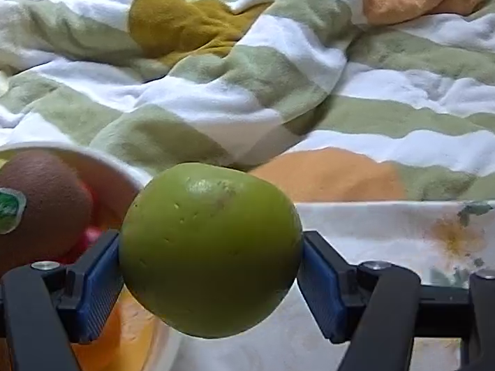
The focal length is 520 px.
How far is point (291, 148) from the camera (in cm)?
55.5
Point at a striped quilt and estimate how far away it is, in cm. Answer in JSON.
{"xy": [333, 33], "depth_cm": 63.4}
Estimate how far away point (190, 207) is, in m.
0.118
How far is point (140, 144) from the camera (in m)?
0.505
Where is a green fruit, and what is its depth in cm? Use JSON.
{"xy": [209, 248], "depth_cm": 11.4}
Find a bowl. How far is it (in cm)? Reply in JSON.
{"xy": [147, 352], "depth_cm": 23.4}
